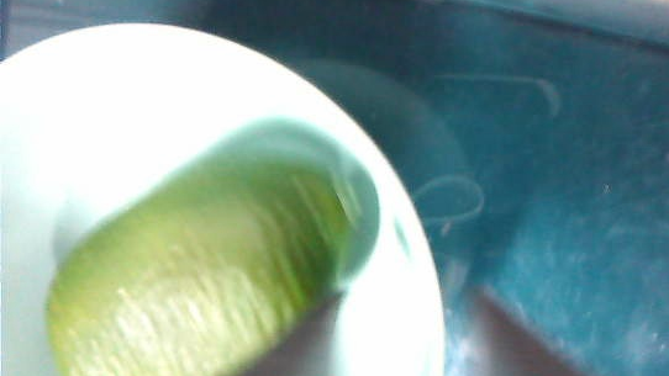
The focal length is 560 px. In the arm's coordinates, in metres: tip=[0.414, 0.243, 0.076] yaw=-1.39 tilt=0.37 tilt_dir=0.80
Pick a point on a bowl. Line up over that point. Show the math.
Bowl: at (148, 86)
Where the gripper would land: (409, 305)
Offset right in the picture ≈ -0.057 m
Offset up in the picture ≈ 0.047 m
Picture right, in the arm's axes = (cos(yaw), sin(yaw)) = (cos(-1.39), sin(-1.39)) = (0.180, -0.984)
Picture up, in the arm's axes = (-sin(yaw), cos(yaw)) = (0.984, 0.180)
Move = offset right × picture right + offset up × picture up = -0.057 × (0.180, -0.984) + 0.047 × (0.984, 0.180) = (0.036, 0.065) m
New position = tip + move = (0.414, 0.243) + (0.036, 0.065) = (0.450, 0.308) m
Length of the move = √(0.036² + 0.065²) = 0.074 m
Lined up to begin with (within 0.02 m)? 0.074 ≥ 0.02, so no
